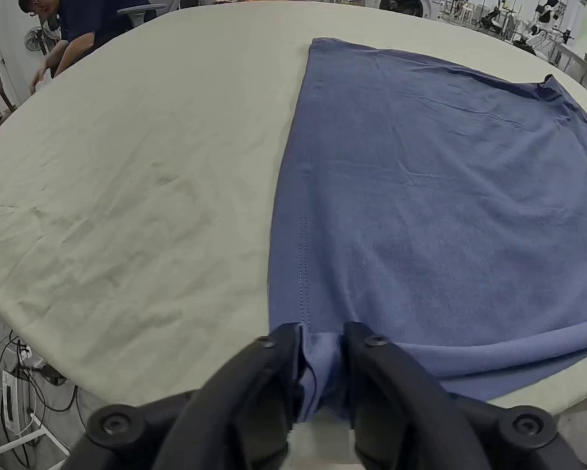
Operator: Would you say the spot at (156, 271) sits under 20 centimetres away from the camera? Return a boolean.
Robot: true
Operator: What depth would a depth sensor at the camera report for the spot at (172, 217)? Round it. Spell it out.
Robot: sixteen centimetres
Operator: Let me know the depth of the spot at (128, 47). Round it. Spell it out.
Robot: forty-four centimetres
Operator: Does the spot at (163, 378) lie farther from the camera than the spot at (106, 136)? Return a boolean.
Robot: false
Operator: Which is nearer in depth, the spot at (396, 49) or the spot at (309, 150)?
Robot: the spot at (309, 150)
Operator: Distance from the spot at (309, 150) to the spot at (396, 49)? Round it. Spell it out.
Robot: thirty-four centimetres
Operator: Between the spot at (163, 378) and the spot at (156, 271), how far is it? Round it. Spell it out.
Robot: six centimetres
